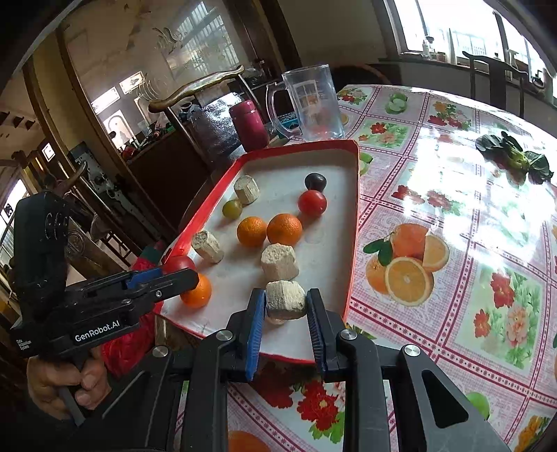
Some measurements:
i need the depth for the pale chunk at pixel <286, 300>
Approximately 113 mm.
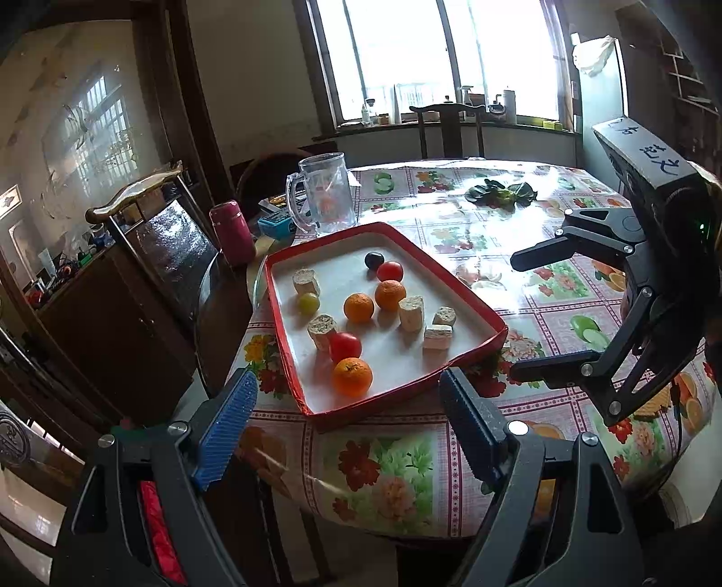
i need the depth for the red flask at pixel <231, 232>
Approximately 523 mm.
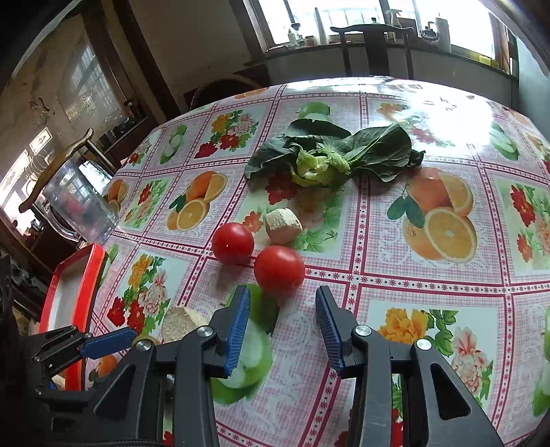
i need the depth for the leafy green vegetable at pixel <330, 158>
Approximately 158 mm.
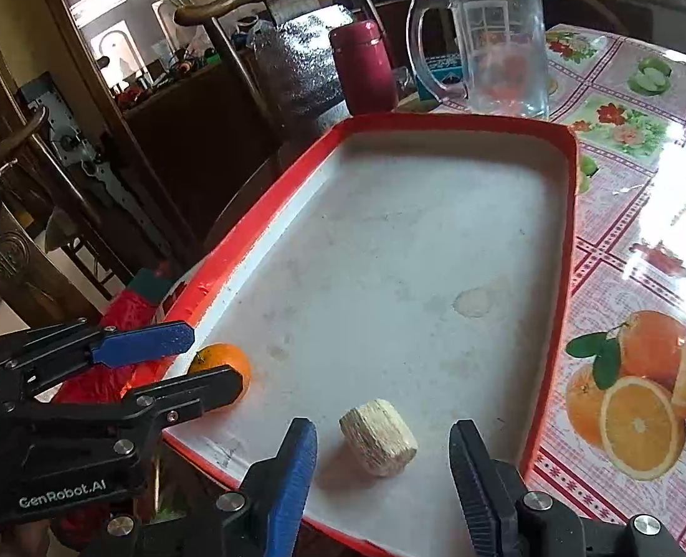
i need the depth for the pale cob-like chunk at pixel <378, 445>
Approximately 131 mm.
